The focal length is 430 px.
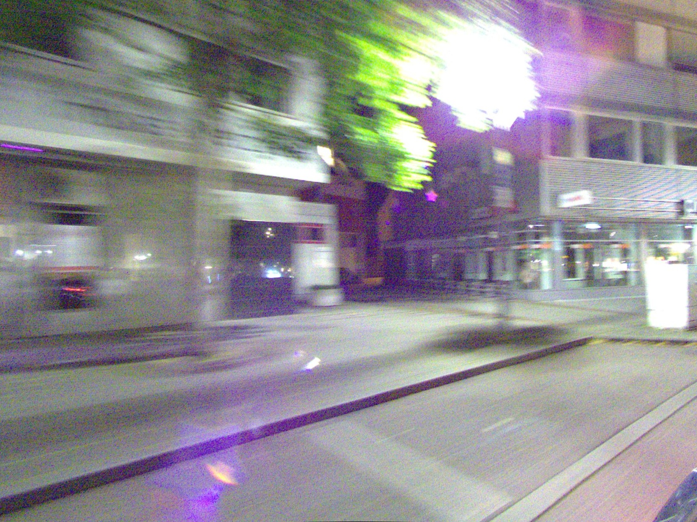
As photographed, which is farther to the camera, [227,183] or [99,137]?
[227,183]

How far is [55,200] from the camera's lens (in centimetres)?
770

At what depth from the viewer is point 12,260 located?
7.81 m

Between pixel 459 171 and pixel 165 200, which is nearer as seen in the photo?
pixel 165 200

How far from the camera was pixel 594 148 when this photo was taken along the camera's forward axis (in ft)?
58.2

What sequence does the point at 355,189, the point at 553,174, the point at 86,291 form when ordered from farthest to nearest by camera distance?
the point at 355,189, the point at 553,174, the point at 86,291

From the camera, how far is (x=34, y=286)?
8002 millimetres

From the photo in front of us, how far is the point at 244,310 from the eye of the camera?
10.3m

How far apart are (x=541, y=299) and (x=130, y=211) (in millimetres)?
13640

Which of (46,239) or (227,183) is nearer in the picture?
(46,239)

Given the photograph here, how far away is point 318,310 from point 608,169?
1125 centimetres

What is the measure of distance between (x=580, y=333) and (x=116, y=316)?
884 cm

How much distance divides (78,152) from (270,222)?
4.29m

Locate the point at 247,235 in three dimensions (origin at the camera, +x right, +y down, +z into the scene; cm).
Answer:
(-242, -58, 1041)

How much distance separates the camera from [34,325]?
799cm

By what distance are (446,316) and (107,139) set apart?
786 centimetres

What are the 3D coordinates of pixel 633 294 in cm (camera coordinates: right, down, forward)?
(1131, 128, 1688)

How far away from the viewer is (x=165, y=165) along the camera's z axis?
29.2 ft

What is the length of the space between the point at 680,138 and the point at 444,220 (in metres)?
9.85

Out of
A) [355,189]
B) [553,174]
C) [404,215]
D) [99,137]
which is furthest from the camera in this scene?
[355,189]

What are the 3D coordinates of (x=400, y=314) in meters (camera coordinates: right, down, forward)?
(1.29, 1.28, 10.72)

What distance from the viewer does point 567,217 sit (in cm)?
1608

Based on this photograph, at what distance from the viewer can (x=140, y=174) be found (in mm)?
9139
